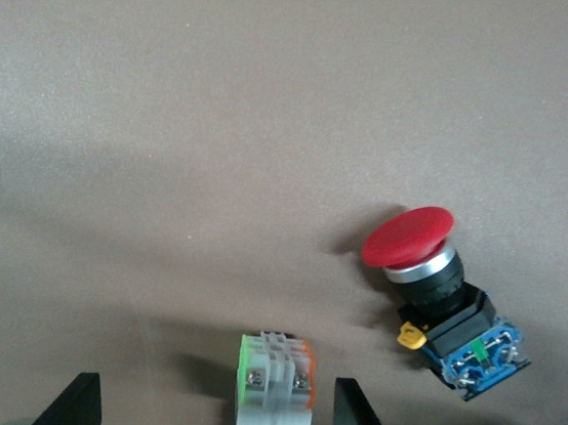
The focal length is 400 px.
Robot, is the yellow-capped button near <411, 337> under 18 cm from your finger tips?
Yes.
